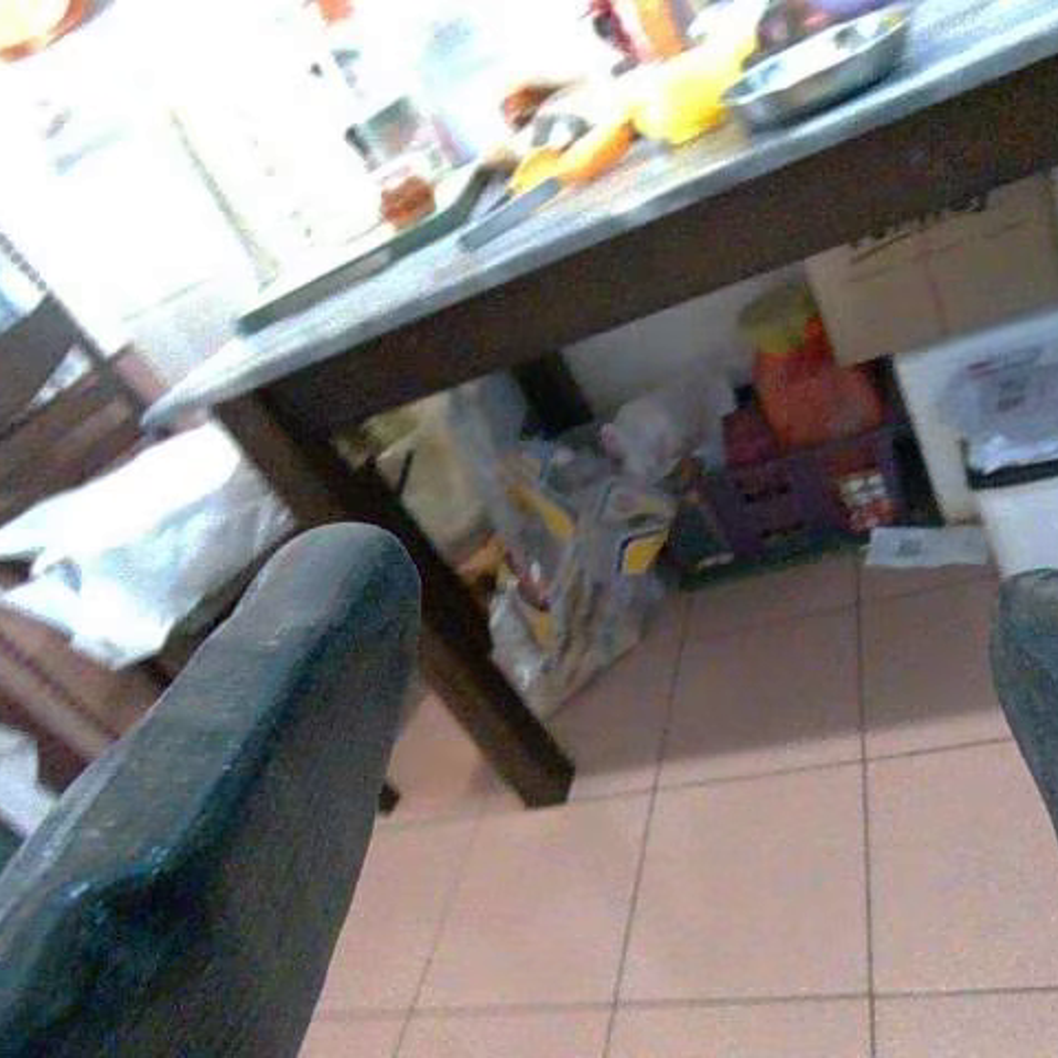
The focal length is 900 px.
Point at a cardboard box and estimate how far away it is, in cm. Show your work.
Location: (970, 265)
Endpoints: (822, 318), (1057, 234)
Apparent size = √((1057 - 822)² + (318 - 234)²) = 250 px
Actual size ≈ 28.1 cm
Distance from the camera = focal length × actual size / apparent size = 900 × 28.1 / 250 = 101.2 cm
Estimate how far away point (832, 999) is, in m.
0.83
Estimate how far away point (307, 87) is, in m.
1.25
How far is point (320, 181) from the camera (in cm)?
132.8
